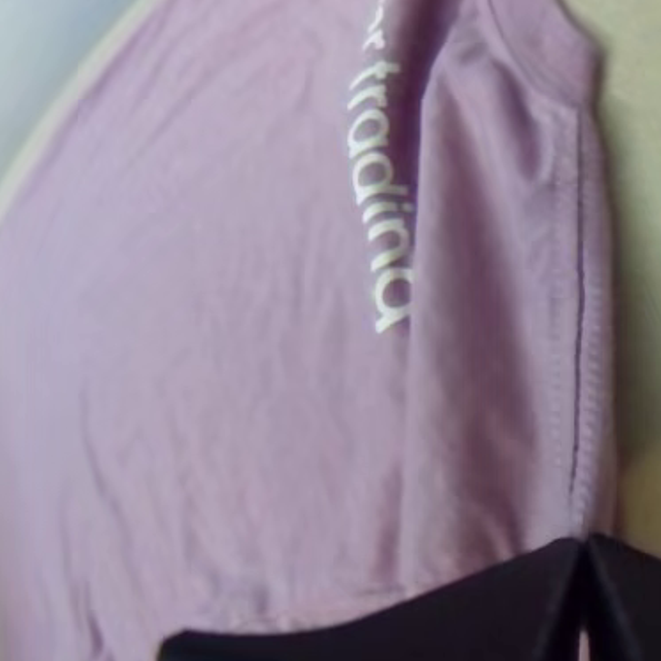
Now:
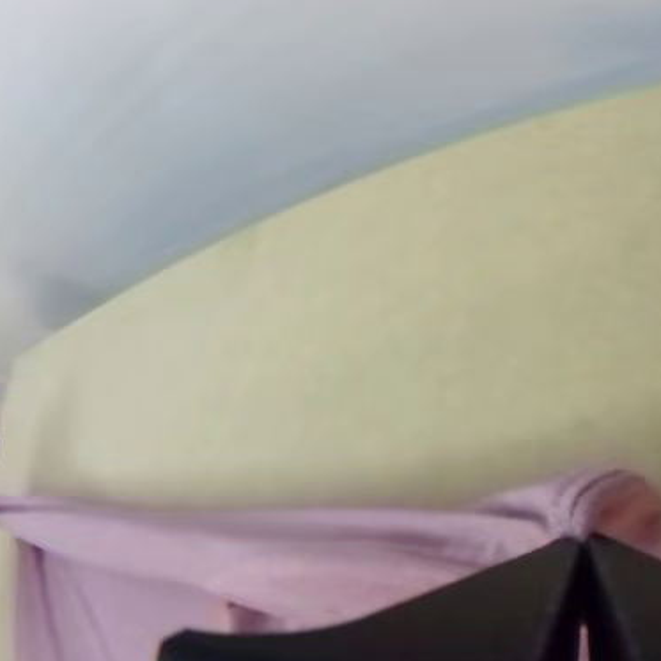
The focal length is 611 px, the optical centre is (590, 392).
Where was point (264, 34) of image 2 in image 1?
out of view
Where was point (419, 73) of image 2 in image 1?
out of view
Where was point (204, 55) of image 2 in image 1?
out of view
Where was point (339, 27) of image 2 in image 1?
out of view
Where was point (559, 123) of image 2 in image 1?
out of view
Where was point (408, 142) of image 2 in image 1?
out of view
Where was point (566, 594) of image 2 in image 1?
on the gripper
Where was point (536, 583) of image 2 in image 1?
on the gripper
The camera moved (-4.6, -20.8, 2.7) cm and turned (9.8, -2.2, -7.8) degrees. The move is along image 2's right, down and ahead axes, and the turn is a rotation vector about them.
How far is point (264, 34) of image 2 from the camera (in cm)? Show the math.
Match in image 1: out of view, so can't triangulate
Estimated depth ≈ 28.0 cm
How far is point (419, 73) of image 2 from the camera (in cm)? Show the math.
Match in image 1: out of view, so can't triangulate
Estimated depth ≈ 32.5 cm
